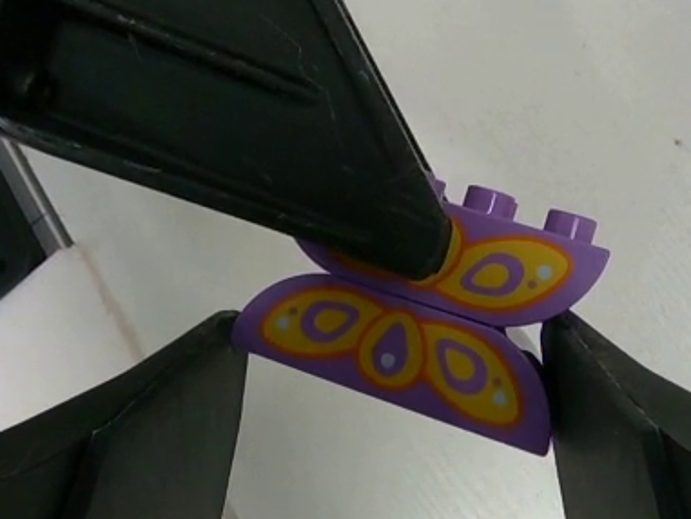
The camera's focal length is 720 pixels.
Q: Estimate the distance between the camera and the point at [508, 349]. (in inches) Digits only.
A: 5.0
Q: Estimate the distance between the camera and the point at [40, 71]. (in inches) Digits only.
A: 4.8
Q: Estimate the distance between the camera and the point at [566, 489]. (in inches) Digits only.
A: 4.9
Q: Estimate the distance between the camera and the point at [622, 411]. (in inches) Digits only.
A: 3.5
